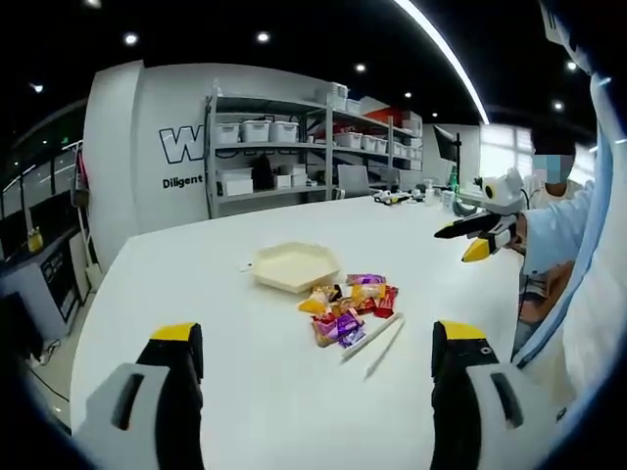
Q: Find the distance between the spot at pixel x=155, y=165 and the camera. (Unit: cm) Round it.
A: 180 cm
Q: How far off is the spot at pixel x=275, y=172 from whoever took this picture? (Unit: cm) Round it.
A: 278 cm
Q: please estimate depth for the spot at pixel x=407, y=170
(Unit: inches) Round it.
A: 126 in
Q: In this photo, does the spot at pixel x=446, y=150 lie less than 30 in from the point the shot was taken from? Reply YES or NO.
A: NO
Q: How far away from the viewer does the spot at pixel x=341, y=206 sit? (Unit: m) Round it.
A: 1.25 m
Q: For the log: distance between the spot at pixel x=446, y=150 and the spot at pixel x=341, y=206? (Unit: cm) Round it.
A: 157 cm
